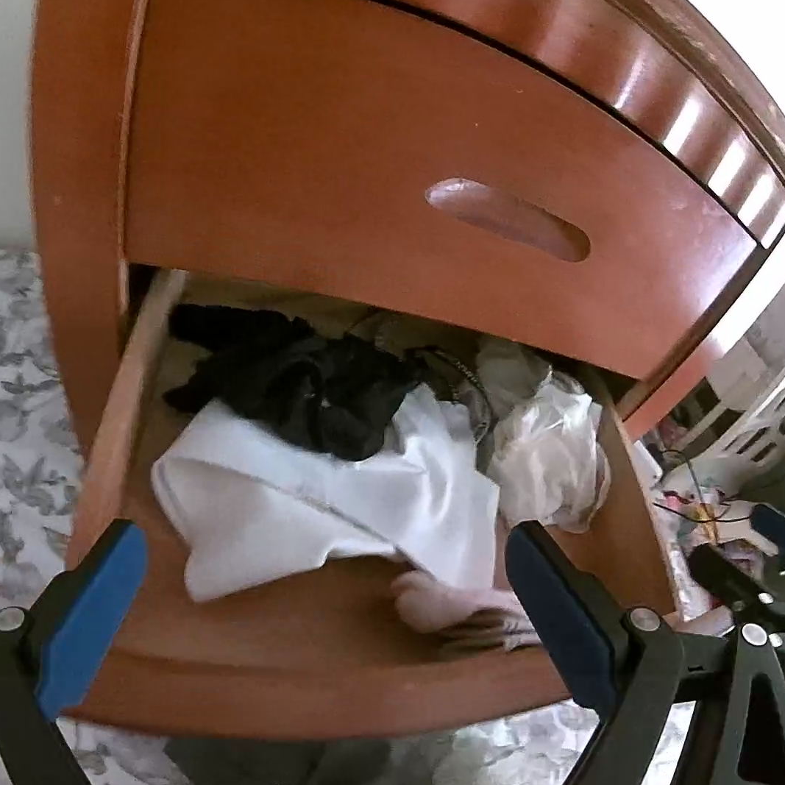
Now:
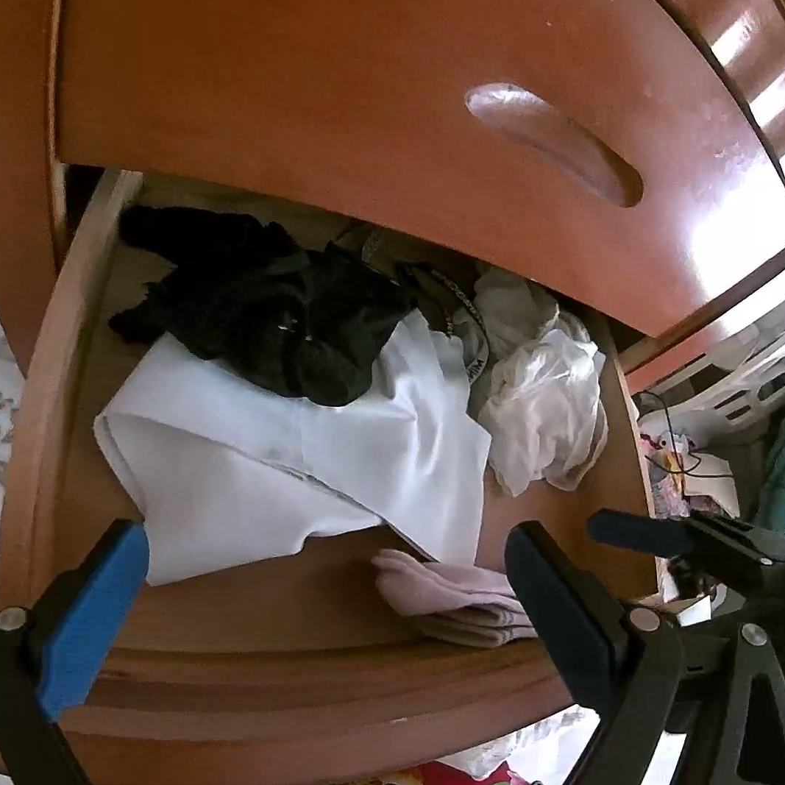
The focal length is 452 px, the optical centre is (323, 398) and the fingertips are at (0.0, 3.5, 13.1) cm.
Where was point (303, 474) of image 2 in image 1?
[326, 506]
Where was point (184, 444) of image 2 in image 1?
[226, 483]
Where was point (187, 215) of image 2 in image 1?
[226, 312]
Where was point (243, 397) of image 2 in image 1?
[275, 448]
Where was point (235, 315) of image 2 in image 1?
[267, 382]
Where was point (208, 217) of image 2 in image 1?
[243, 313]
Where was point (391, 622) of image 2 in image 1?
[412, 640]
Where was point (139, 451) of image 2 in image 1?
[187, 494]
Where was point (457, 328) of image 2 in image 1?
[462, 397]
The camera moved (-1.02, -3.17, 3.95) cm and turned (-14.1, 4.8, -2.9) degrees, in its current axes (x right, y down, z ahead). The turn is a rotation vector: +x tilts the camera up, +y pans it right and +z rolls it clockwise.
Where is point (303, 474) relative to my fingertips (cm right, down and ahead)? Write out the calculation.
Same point in image 1: (326, 506)
Lens distortion: small
Corrected for the turn = (326, 506) rotated by (14.1, -4.8, 2.9) degrees = (286, 392)
Parallax in y = 392 - 474 = -82 px
Pixels from centre = 392 - 398 = -6 px
Depth = (focal length · move down - pixels from centre · move ahead) / parallax = (452 · (-3.17) - (-6) · 3.95) / (-82) = (-1432.84 - (-23.7)) / (-82) = -1409.14 / (-82) = 17.2 cm
Right of the camera = (x - centre x) · depth / focal length = (303 - 323) · 17.2 / 452 = -0.8 cm
Down from the camera = (y - centre y) · depth / focal length = (474 - 398) · 17.2 / 452 = 2.9 cm
Offset = (right, down, depth) - fingertips = (-0.8, 2.9, 17.2) - (0.0, 3.5, 13.1) = (-0.8, -0.6, 4.1) cm
Between the fingers? no
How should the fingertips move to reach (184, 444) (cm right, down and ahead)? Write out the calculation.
Same point in image 1: (226, 483)
Lens distortion: small
Corrected for the turn = (226, 483) rotated by (14.1, -4.8, 2.9) degrees = (186, 365)
Parallax in y = 365 - 444 = -79 px
Pixels from centre = 365 - 398 = -33 px
Depth = (focal length · move down - pixels from centre · move ahead) / parallax = (452 · (-3.17) - (-33) · 3.95) / (-79) = (-1432.84 - (-130.35)) / (-79) = -1302.49 / (-79) = 16.5 cm
Right of the camera ≈ -5.3 cm
Down from the camera ≈ 1.8 cm
Offset = (right, down, depth) - fingertips = (-5.3, 1.8, 16.5) - (0.0, 3.5, 13.1) = (-5.3, -1.7, 3.4) cm
Between the fingers? no
